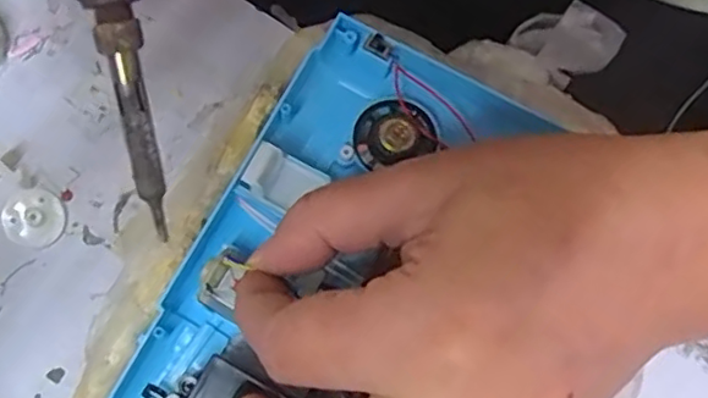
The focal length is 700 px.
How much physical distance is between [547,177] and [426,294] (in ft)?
0.140

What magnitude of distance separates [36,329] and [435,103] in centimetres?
17.0

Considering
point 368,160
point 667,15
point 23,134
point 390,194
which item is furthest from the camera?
point 667,15

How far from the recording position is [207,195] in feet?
0.753

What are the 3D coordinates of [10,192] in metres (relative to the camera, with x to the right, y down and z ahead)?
(-0.136, -0.003, 0.262)

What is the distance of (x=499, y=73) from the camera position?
0.860 ft

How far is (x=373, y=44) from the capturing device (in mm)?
242

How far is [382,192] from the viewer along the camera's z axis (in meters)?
0.188

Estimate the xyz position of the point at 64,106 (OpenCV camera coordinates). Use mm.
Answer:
(-119, -38, 274)

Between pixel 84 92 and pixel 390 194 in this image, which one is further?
pixel 84 92

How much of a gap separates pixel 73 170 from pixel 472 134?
0.503 ft

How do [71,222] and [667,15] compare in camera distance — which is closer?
[71,222]

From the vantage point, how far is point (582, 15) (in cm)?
25.4

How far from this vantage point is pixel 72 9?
0.922ft

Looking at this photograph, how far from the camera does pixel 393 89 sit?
24.7 cm

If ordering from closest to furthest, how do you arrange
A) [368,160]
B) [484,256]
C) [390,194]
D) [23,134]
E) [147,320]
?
[484,256]
[390,194]
[147,320]
[368,160]
[23,134]

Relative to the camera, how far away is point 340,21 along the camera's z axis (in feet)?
0.799

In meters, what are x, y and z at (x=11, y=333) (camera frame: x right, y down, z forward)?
(-0.130, 0.052, 0.250)

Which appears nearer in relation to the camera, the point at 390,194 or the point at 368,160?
the point at 390,194

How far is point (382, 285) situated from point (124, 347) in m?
0.103

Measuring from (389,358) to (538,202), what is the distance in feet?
0.163

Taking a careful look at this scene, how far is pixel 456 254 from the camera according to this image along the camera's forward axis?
0.160 metres

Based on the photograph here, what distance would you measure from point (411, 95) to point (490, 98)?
0.028 m
